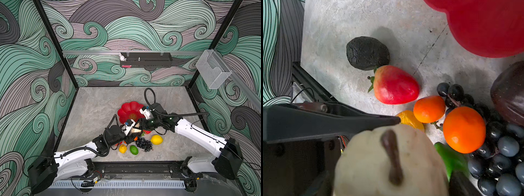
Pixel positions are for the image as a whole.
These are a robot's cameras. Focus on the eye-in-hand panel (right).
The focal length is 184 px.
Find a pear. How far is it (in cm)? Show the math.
Pixel: (389, 184)
Edge pixels: (333, 183), (448, 183)
Size in the image = 448 − 333 = 115 px
Physical size ≈ 5.1 cm
Distance = focal length × physical size ÷ size in the image = 184 × 5.1 ÷ 115 = 8.2 cm
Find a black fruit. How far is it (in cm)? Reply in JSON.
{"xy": [367, 53], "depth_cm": 30.7}
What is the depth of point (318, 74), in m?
0.53
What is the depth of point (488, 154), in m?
0.19
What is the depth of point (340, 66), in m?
0.45
